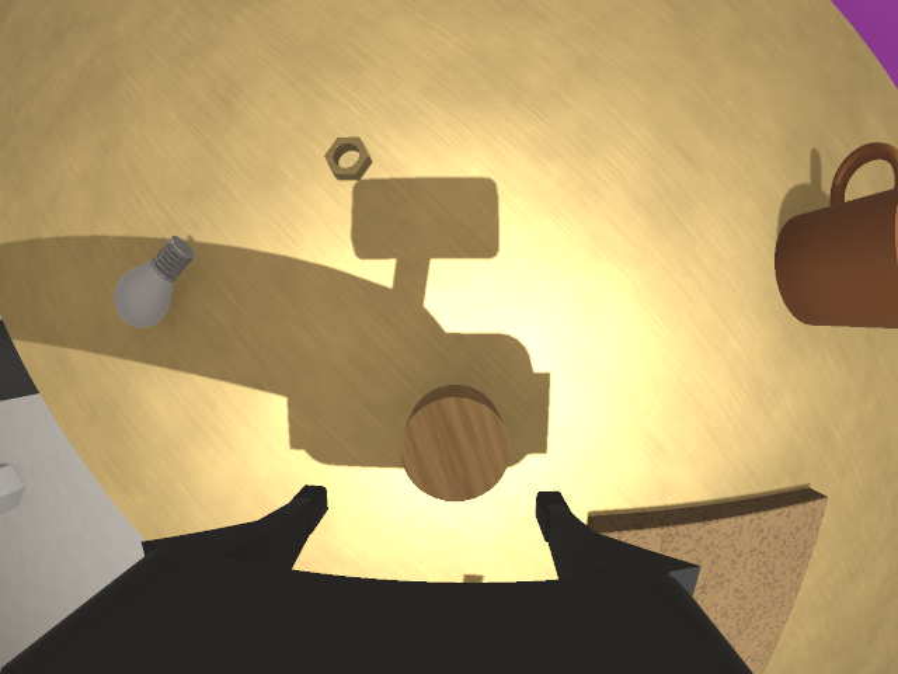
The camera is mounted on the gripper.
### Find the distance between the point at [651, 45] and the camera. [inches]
7.7 inches

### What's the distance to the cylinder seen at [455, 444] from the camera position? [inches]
6.8 inches

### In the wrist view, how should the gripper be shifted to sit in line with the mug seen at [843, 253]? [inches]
7.7 inches to the right, then 4.0 inches up

